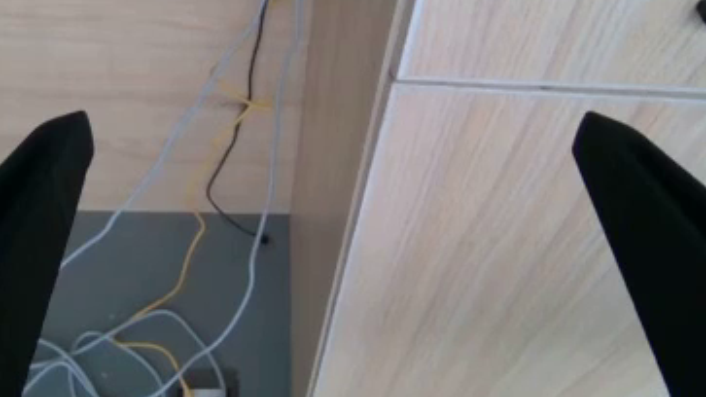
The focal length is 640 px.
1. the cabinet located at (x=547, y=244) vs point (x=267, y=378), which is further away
point (x=267, y=378)
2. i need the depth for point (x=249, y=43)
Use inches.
about 38.6 in
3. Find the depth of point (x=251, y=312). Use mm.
about 1200 mm
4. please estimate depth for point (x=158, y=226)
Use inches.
about 50.3 in
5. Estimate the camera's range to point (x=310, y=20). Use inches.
about 36.4 in
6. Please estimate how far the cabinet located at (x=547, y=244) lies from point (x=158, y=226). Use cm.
about 93.1 cm
